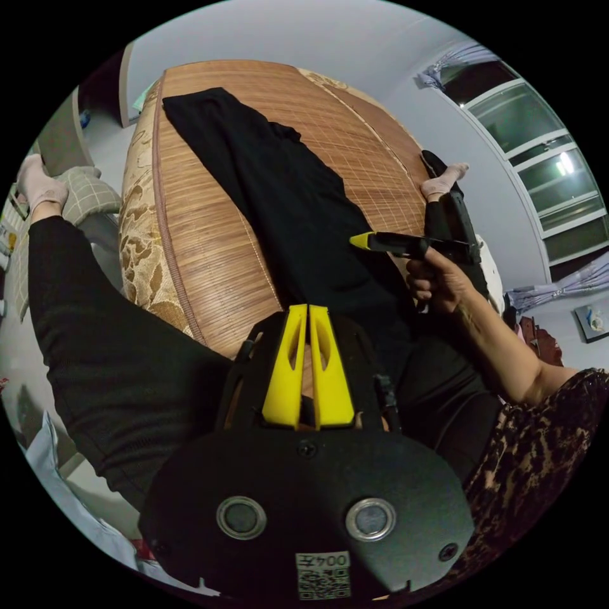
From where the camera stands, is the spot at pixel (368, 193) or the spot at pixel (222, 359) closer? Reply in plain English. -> Going with the spot at pixel (222, 359).
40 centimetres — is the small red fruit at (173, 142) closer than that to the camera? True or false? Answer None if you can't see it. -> None
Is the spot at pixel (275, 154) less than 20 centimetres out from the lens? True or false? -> False
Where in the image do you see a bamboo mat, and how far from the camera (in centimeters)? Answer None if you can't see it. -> (209, 254), 24.9 centimetres
